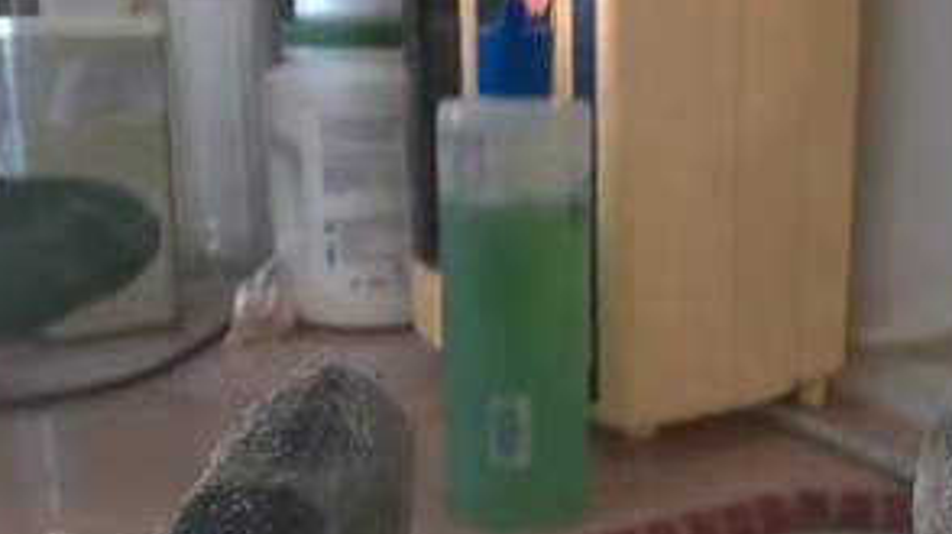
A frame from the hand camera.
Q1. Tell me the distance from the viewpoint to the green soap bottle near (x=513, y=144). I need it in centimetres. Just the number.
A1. 49.5

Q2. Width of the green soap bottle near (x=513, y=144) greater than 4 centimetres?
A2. Yes.

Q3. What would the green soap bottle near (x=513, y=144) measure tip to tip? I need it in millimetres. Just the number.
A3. 205

